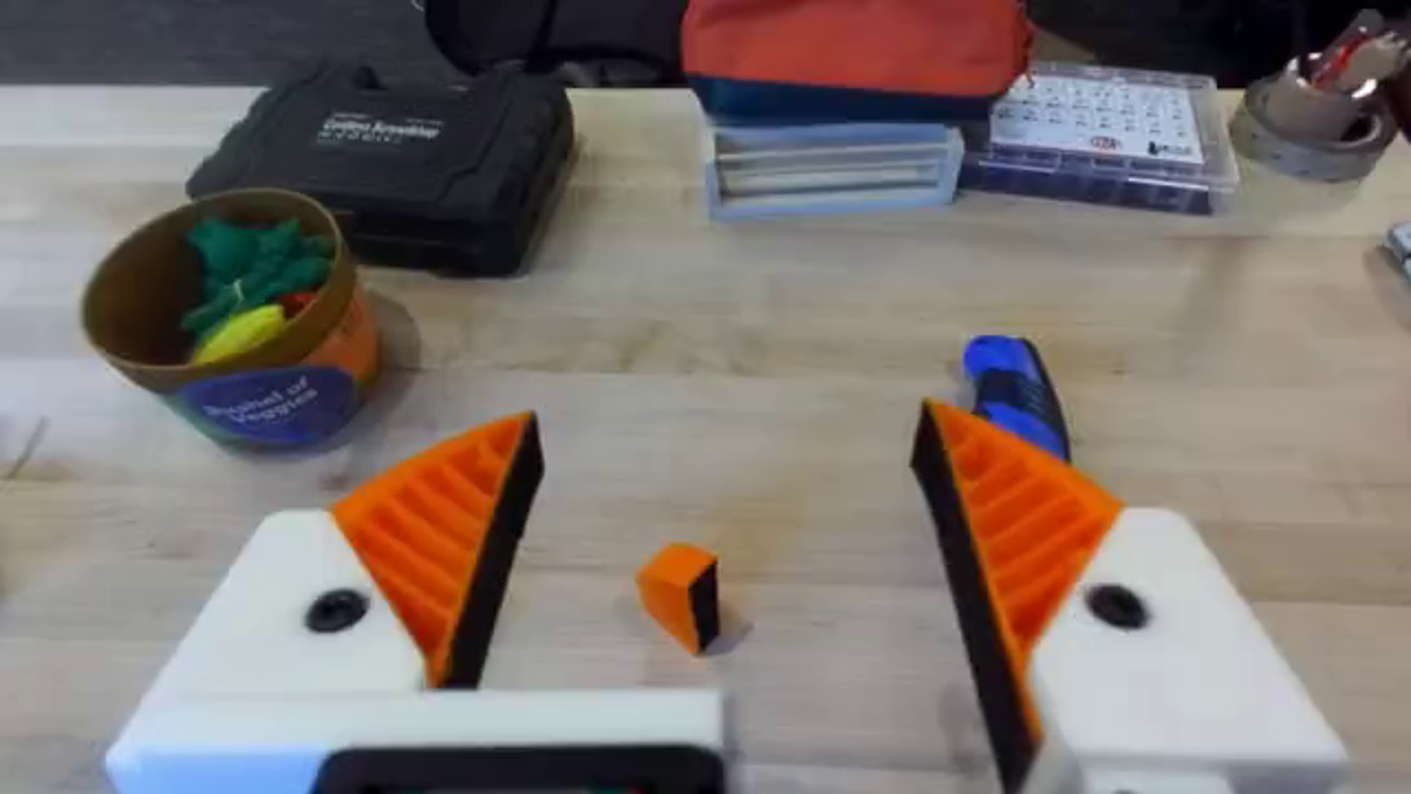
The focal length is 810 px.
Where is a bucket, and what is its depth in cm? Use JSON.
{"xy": [276, 395], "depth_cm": 44.3}
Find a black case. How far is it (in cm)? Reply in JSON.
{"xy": [428, 164], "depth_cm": 55.3}
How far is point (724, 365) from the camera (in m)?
0.52
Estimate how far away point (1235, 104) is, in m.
0.65
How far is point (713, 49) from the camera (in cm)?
55.0
